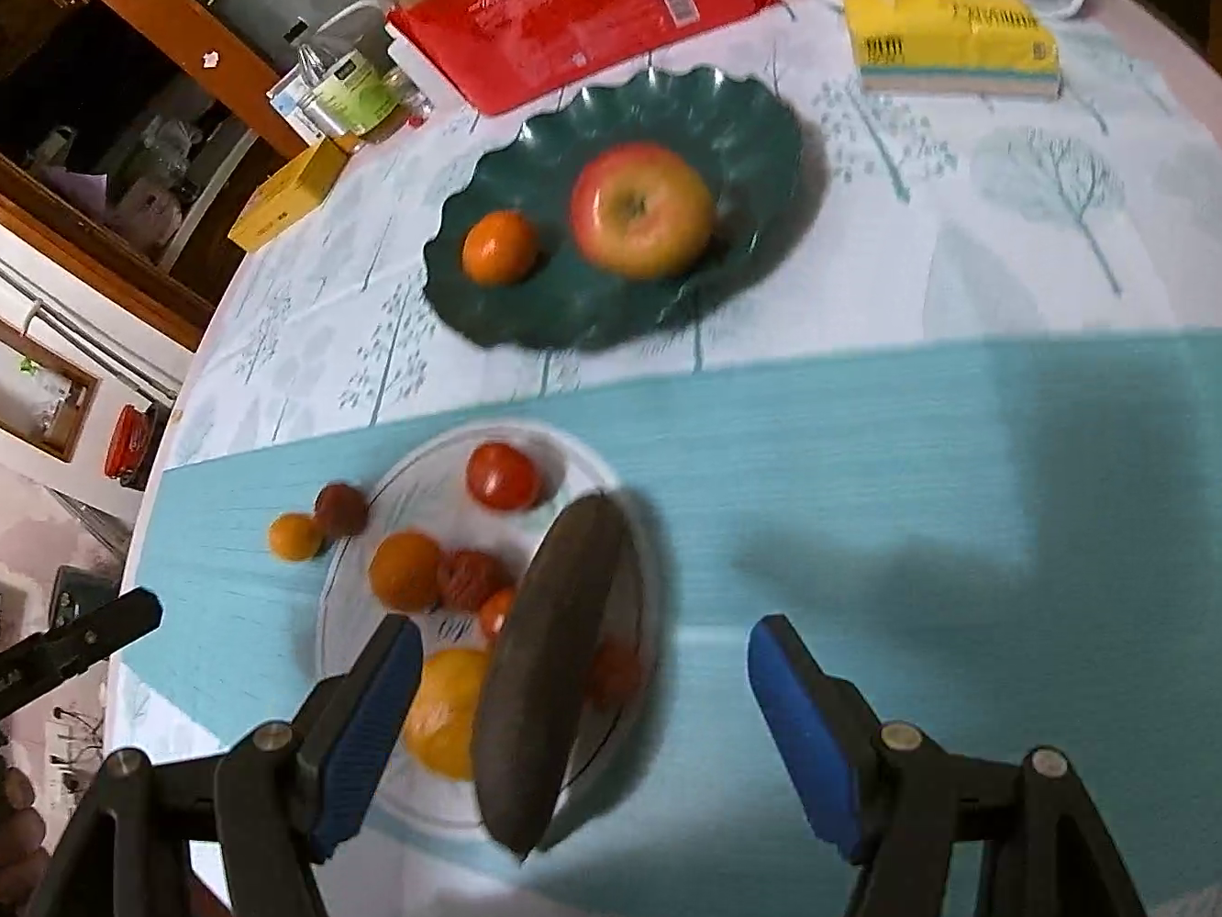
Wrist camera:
Operator: If a scanner moves across this frame left to right, which of the red apple or the yellow fruit at (442, 714) gets scanned earlier?
Robot: the yellow fruit
Operator: Would denying that the red apple is to the left of the yellow fruit at (442, 714) be a mistake?
Robot: no
Operator: If the white leaf-print plate at (422, 494) were pushed directly toward the centre of the photo, which way would it move in the image, right or left?
Robot: right
Operator: After a quarter turn clockwise of the image, which of the dark cucumber or the red apple lies closer to the right edge?
Robot: the red apple
